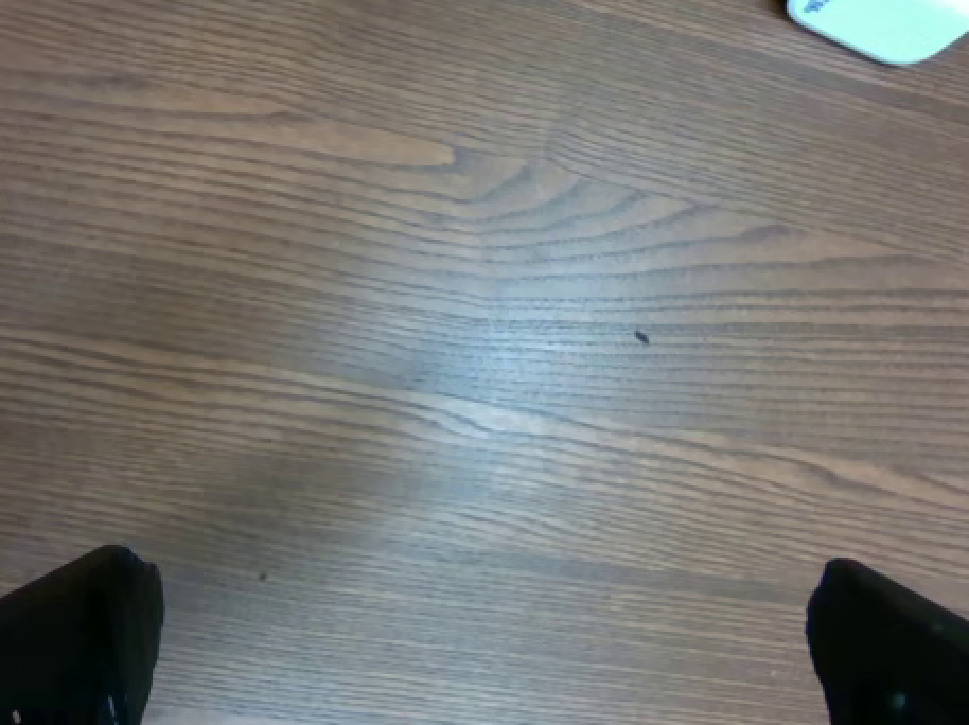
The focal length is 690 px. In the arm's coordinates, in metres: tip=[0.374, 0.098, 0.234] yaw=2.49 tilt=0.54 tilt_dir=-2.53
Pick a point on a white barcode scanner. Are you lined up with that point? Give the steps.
White barcode scanner: at (891, 7)
Where the gripper would land: (384, 441)
Offset right in the picture: about 0.247 m
Offset up in the picture: about 0.220 m
Picture right, in the arm's axes = (cos(yaw), sin(yaw)) = (cos(2.49), sin(2.49)) = (-0.795, 0.606)
Picture up, in the arm's axes = (-sin(yaw), cos(yaw)) = (-0.606, -0.795)
Move = offset right * picture right + offset up * picture up = 0.247 * (-0.795, 0.606) + 0.220 * (-0.606, -0.795) = (-0.330, -0.025) m
Goal = tip + move = (0.374, 0.098) + (-0.330, -0.025) = (0.044, 0.073) m
Distance to move = sqrt((-0.330)^2 + (-0.025)^2) = 0.331 m
Lined up (within 0.02 m)? 0.331 >= 0.02, so no
